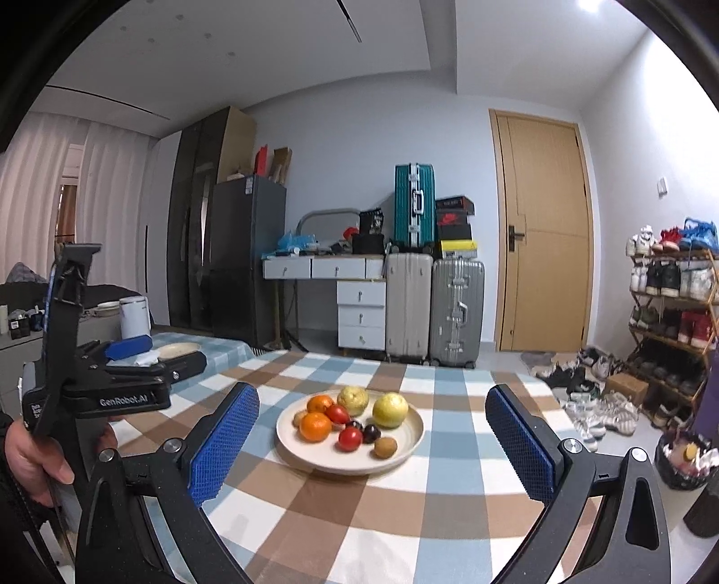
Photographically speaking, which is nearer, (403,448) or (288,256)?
(403,448)

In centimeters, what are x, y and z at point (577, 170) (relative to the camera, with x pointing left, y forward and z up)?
(-190.2, 177.6, 130.6)

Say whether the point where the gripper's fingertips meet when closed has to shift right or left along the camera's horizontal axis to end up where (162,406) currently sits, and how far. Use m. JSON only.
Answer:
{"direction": "left", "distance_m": 0.131}

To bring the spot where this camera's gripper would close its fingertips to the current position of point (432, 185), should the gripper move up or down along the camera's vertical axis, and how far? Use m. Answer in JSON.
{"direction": "up", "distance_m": 0.916}

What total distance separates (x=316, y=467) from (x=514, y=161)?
2.586 metres

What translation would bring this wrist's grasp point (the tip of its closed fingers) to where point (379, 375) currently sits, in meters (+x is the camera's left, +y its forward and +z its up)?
(-0.013, 0.451, -0.102)

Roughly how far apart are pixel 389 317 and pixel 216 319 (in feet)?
5.170

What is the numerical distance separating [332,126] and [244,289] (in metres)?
1.747

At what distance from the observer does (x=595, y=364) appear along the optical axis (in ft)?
4.943

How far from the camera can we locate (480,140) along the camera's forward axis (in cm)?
196.0

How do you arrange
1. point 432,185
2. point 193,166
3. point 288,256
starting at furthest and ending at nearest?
1. point 193,166
2. point 288,256
3. point 432,185

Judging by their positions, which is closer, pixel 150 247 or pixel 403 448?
pixel 403 448

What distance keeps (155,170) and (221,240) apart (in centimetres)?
177.6

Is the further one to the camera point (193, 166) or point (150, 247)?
point (150, 247)

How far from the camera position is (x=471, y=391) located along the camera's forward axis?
1.615ft

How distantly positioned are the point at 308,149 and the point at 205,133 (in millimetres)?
1184

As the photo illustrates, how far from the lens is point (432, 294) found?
179.8 centimetres

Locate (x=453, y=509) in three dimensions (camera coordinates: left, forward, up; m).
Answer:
(-0.081, 0.215, -0.199)

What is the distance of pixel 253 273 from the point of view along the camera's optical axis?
80.14 inches

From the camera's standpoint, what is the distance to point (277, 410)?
1.361ft

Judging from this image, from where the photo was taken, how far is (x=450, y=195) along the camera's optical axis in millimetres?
2112

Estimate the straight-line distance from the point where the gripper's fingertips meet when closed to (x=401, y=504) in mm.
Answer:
190

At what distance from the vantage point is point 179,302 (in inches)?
94.89

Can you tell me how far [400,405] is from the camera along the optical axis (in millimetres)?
366

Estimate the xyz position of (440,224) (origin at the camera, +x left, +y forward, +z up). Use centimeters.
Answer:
(-48.1, 184.9, 61.5)

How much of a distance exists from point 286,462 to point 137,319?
102.8cm

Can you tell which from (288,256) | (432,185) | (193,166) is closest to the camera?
(432,185)
